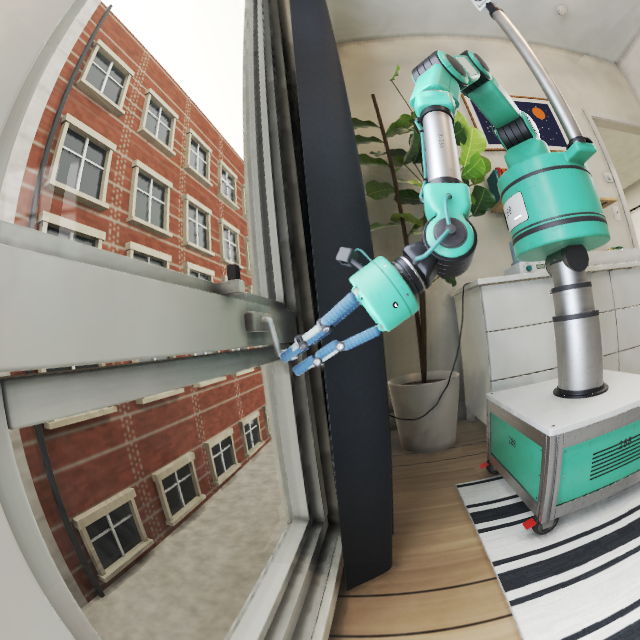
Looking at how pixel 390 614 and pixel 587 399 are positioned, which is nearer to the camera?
pixel 390 614

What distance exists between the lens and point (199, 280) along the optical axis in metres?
0.366

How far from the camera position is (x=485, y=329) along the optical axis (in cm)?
122.5

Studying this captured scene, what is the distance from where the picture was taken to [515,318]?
1.180 meters

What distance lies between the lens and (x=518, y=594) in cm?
37.0

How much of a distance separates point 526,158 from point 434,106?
19.66 inches

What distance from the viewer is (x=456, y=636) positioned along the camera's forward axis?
0.323 metres

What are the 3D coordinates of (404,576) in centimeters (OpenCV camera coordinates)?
(20.2, 61.3, 54.8)

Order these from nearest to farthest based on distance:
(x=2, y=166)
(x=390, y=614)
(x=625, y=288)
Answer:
(x=2, y=166) < (x=390, y=614) < (x=625, y=288)

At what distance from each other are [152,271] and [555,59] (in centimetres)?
354.2

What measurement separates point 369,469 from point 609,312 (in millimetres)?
1475

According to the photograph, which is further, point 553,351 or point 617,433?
point 553,351

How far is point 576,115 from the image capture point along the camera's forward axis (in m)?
1.521

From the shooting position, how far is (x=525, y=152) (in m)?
0.728

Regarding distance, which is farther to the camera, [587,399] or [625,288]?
[625,288]

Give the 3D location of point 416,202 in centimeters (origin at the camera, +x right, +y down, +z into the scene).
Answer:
(54.7, -66.6, 162.3)

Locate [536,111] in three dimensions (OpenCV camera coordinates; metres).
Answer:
(1.653, -1.592, 1.589)

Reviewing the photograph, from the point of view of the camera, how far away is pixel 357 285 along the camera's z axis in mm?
424

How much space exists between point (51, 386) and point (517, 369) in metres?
1.474

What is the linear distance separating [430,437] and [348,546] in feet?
2.916

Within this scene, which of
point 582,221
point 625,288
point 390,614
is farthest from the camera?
point 625,288

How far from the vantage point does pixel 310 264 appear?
84.7 centimetres

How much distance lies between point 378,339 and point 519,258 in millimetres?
622
